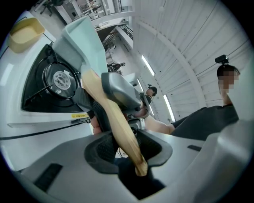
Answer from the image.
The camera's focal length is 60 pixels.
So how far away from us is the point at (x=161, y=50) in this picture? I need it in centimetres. 172 cm.
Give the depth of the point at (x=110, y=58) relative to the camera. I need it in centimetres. 401 cm.
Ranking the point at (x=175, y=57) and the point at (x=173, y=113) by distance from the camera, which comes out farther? The point at (x=173, y=113).
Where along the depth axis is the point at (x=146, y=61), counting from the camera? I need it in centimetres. 238 cm.
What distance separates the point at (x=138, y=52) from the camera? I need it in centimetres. 340 cm.
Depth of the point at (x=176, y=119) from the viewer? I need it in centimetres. 241 cm.
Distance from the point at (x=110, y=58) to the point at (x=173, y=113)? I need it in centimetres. 536 cm.
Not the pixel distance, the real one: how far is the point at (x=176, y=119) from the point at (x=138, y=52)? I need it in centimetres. 471 cm.
